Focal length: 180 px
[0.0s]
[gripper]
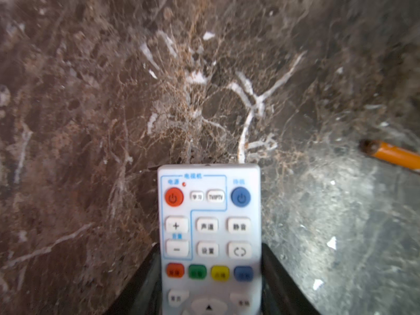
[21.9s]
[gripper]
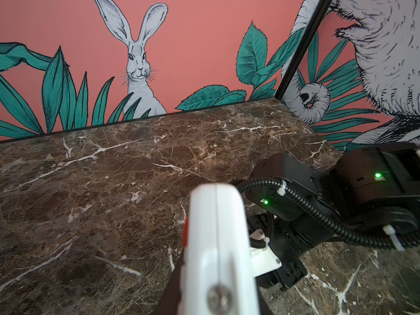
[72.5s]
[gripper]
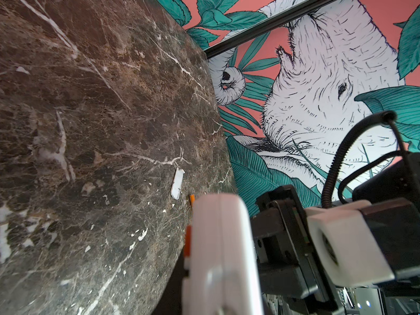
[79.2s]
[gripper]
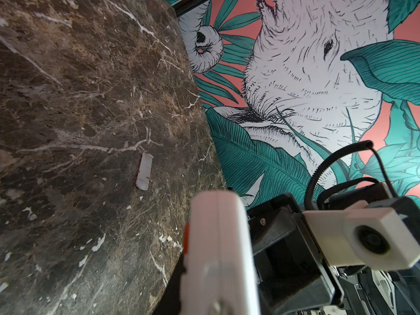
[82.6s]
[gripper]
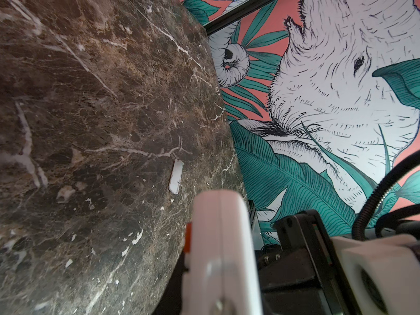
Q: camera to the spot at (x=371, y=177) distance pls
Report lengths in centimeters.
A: The spot at (x=371, y=177) has a depth from the camera of 64.5 centimetres.
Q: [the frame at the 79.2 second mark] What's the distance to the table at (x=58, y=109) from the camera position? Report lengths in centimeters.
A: The distance between the camera and the table at (x=58, y=109) comes out to 20.0 centimetres.
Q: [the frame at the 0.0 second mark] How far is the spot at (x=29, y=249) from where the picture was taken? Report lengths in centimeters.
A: Seen from the camera, the spot at (x=29, y=249) lies at a depth of 14.6 centimetres.
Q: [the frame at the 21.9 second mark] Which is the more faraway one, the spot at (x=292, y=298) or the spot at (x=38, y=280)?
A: Given the spot at (x=292, y=298) and the spot at (x=38, y=280), the farther one from the lens is the spot at (x=38, y=280).
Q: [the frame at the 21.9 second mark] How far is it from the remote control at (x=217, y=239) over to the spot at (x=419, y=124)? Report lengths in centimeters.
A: The real-world distance between the remote control at (x=217, y=239) and the spot at (x=419, y=124) is approximately 79.0 centimetres.
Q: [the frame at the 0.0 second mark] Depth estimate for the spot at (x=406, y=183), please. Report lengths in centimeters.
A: The z-distance from the camera to the spot at (x=406, y=183) is 11.7 centimetres.
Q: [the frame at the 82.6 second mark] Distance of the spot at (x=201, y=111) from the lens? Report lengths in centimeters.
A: The range from the camera to the spot at (x=201, y=111) is 49.4 centimetres.
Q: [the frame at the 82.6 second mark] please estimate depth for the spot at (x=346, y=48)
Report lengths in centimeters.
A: The depth of the spot at (x=346, y=48) is 59.2 centimetres.
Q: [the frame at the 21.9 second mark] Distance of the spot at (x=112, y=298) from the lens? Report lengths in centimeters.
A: The depth of the spot at (x=112, y=298) is 28.3 centimetres.
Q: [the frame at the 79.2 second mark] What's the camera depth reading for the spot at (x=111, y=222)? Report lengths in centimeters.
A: In camera coordinates, the spot at (x=111, y=222) has a depth of 23.4 centimetres.
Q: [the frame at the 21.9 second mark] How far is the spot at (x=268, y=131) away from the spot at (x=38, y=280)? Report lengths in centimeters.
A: Straight-line distance, the spot at (x=268, y=131) to the spot at (x=38, y=280): 66.8 centimetres.
